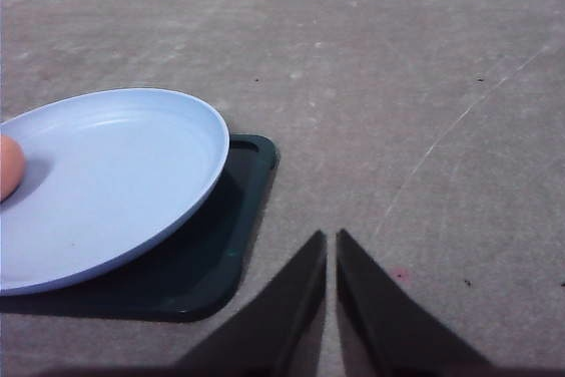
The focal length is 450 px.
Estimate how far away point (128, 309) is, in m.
0.236
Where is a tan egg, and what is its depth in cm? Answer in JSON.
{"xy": [12, 156], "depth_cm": 30.4}
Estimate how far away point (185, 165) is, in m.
0.326
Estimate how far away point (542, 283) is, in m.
0.249
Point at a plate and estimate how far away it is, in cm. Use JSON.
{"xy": [125, 161], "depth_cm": 33.6}
